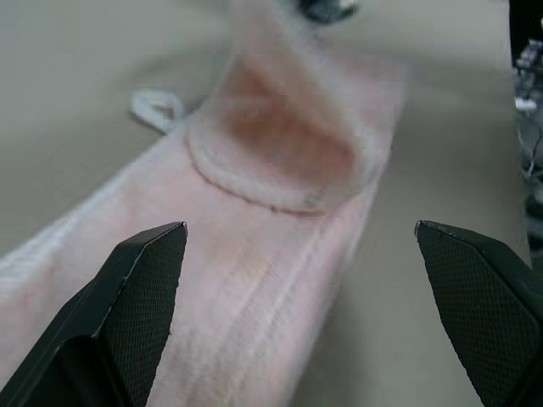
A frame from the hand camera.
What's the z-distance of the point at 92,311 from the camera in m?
About 0.060m.
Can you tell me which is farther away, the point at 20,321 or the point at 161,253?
The point at 20,321.
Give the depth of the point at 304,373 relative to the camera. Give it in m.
About 0.108m.
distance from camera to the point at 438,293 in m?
About 0.089m.
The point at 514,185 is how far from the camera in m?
About 0.184m.
